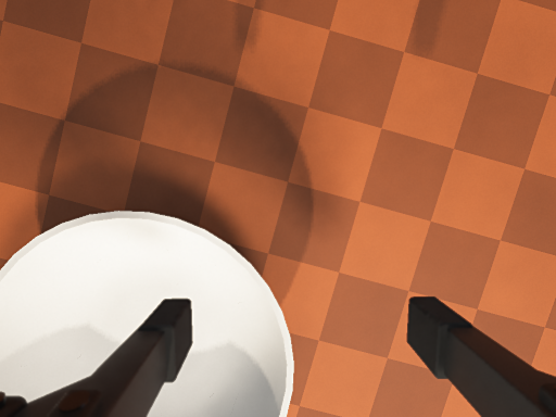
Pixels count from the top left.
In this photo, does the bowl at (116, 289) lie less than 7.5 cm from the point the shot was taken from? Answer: No.
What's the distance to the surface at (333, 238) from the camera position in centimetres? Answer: ~15.1 cm.
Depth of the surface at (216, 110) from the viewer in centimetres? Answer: ~14.5 cm.
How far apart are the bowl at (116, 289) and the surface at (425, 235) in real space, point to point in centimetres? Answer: ~16.6 cm.
